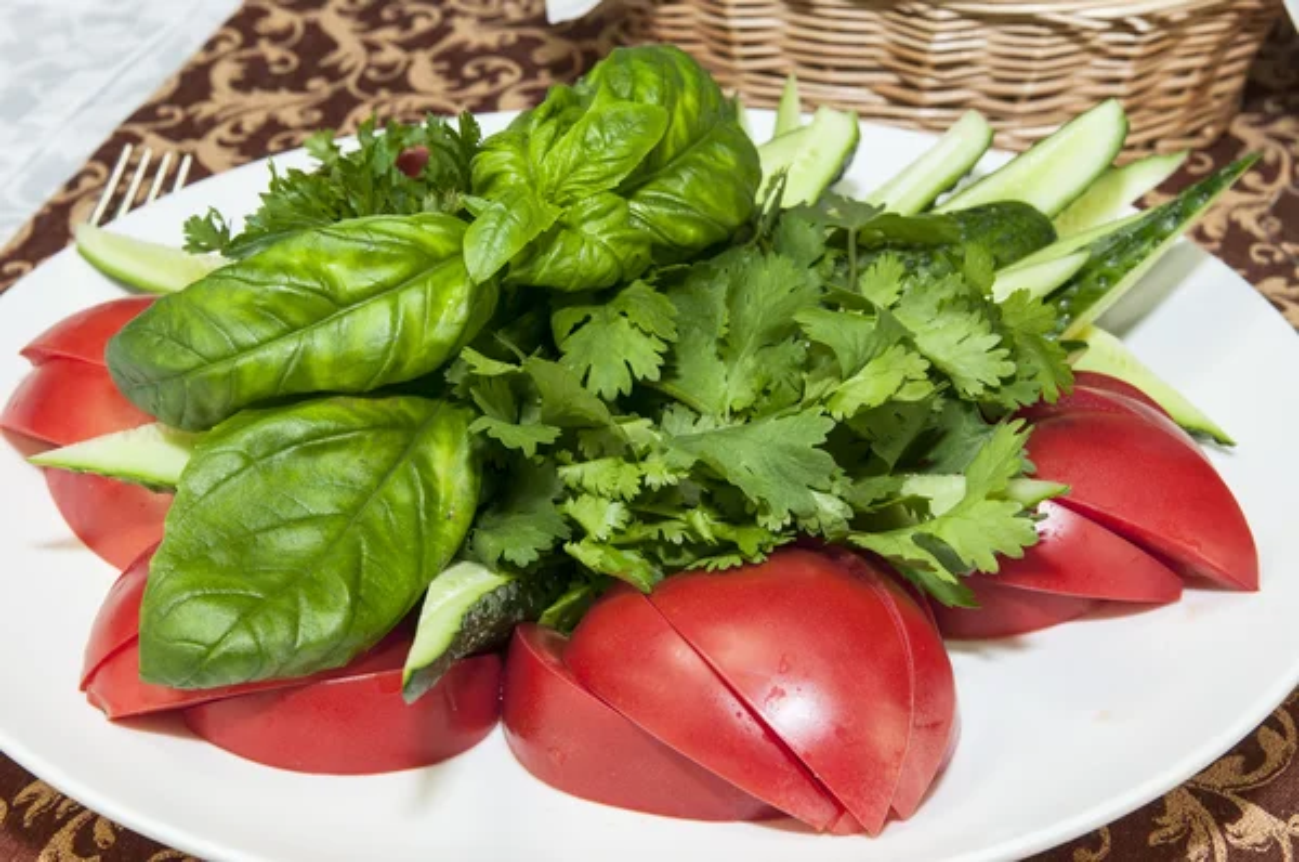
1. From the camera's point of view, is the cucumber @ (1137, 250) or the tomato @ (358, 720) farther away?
cucumber
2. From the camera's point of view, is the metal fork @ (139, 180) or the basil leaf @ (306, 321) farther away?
metal fork
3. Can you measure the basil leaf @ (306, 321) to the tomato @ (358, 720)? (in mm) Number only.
78
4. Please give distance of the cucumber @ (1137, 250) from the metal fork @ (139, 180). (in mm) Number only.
316
